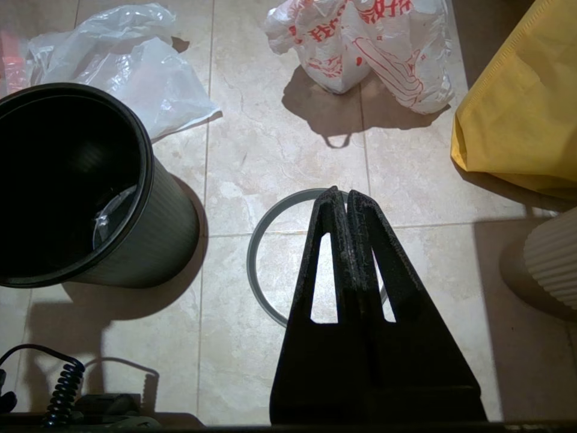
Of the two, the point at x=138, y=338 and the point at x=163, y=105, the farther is the point at x=163, y=105.
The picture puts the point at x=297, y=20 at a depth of 49cm.
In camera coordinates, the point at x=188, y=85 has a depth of 78cm.
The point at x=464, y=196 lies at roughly 68cm from the camera.
